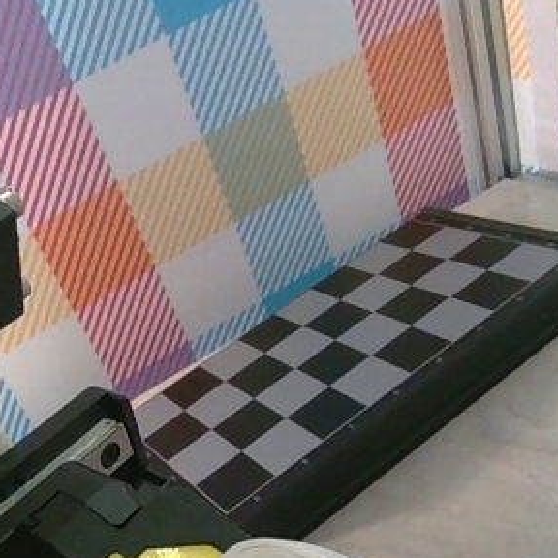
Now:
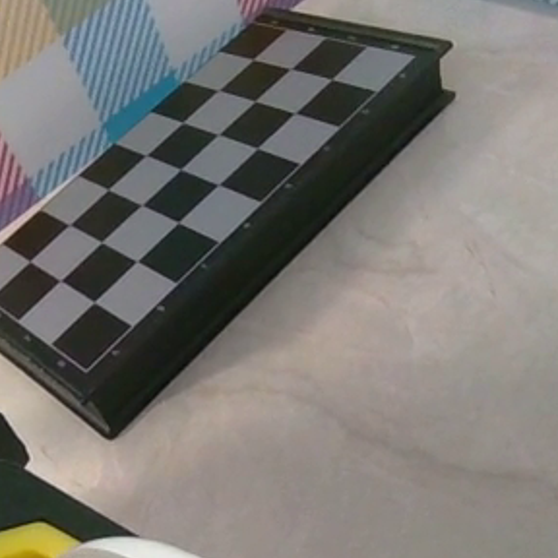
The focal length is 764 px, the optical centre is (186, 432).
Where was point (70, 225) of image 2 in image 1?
[225, 381]
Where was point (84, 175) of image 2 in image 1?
[242, 339]
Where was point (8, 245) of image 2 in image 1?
[165, 394]
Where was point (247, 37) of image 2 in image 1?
[405, 232]
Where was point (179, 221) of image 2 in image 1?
[329, 385]
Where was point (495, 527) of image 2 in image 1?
out of view
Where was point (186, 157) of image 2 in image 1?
[341, 329]
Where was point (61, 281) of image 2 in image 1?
[211, 430]
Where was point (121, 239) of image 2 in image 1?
[272, 396]
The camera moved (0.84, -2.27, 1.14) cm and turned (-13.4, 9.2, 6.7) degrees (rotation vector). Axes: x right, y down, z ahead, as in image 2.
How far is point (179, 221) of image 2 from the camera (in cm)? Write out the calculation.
Match in image 1: (329, 385)
Lens distortion: small
Corrected for the turn = (329, 385) rotated by (13.4, -9.2, -6.7) degrees = (191, 192)
Parallax in y = 192 - 221 = -29 px
Pixels from centre = 192 - 432 = -240 px
Depth = (focal length * move down - pixels from centre * move ahead) / parallax = (764 * (-2.27) - (-240) * 1.14) / (-29) = (-1734.28 - (-273.6)) / (-29) = -1460.68 / (-29) = 50.4 cm
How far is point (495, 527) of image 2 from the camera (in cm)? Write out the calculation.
Match in image 1: out of view, so can't triangulate
Depth ≈ 36.8 cm
